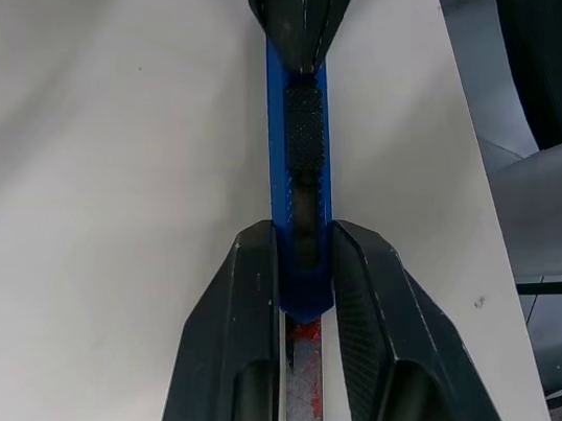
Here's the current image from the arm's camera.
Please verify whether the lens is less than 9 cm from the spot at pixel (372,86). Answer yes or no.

no

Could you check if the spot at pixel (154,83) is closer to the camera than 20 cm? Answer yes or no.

yes

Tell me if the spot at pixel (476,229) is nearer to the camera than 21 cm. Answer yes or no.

yes

